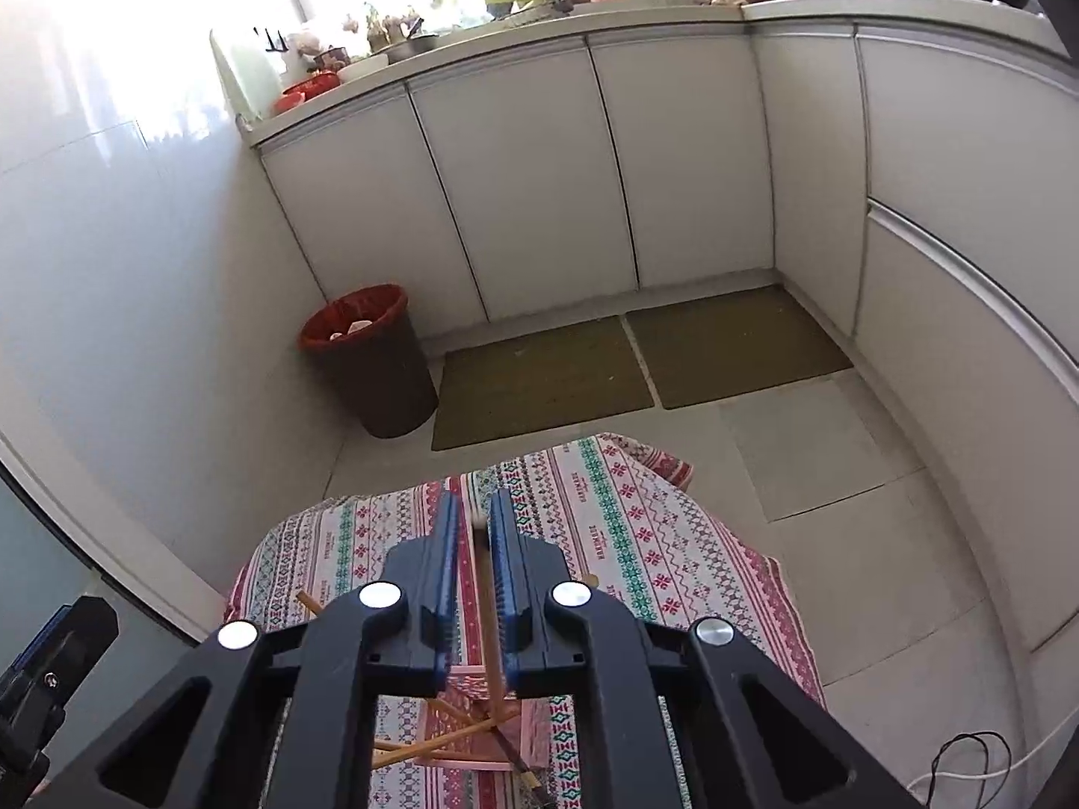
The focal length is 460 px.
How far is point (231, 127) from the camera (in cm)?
82.2
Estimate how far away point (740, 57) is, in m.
0.696
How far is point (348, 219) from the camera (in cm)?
103.4
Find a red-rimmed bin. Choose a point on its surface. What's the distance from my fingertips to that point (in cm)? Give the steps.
Where the fingertips would meet: at (477, 519), depth: about 12.9 cm
Red-rimmed bin: at (375, 367), depth: about 97.0 cm
Forward = object depth - fingertip depth = 97.0 - 12.9 = 84.1 cm
Right of the fingertips: about -21.2 cm
Down from the fingertips: about -9.1 cm
Straight-line distance = sqrt(forward^2 + right^2 + down^2) = sqrt(84.1^2 + (-21.2)^2 + (-9.1)^2) = 87.2 cm
